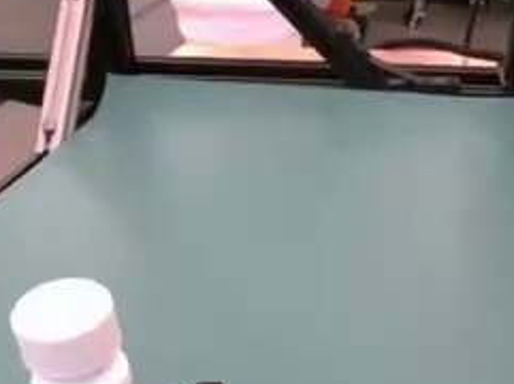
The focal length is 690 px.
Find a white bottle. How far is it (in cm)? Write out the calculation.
Location: (67, 329)
Endpoints: (31, 381), (122, 353)
Apparent size = sqrt((122 - 31)^2 + (381 - 353)^2) = 95 px
Real size ≈ 3.3 cm
Depth = focal length * real size / apparent size = 690 * 3.3 / 95 = 24.0 cm
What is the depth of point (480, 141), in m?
0.50
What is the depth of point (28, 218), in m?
0.41
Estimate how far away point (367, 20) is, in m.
3.24
